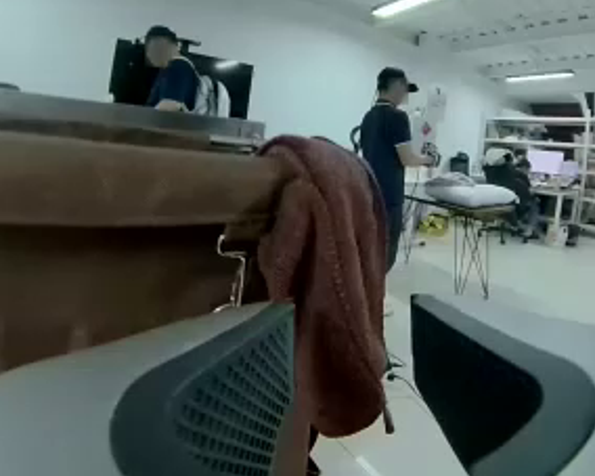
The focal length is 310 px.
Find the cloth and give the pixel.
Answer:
(329, 261)

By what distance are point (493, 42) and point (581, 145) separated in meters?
2.34

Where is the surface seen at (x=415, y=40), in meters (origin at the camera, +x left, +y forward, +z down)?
(-1.810, 4.019, -3.019)

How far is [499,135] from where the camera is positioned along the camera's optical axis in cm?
458.1

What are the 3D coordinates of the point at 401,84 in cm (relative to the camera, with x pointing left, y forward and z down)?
(-62.8, 170.3, -92.2)

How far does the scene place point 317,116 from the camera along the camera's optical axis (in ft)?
12.18

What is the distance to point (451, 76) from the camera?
15.090 ft

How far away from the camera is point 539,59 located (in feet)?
12.28

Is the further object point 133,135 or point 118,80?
point 118,80

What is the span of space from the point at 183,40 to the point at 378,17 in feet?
9.09

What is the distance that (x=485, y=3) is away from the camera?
8.785 feet

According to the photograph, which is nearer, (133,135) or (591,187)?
(133,135)

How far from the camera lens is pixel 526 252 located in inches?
138.27

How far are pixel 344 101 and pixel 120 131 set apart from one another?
3884 millimetres

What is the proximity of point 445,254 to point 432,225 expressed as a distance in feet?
2.60

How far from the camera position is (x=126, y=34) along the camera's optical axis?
2534 mm

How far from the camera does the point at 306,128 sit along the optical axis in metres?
3.71

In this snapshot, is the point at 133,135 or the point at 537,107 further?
the point at 537,107
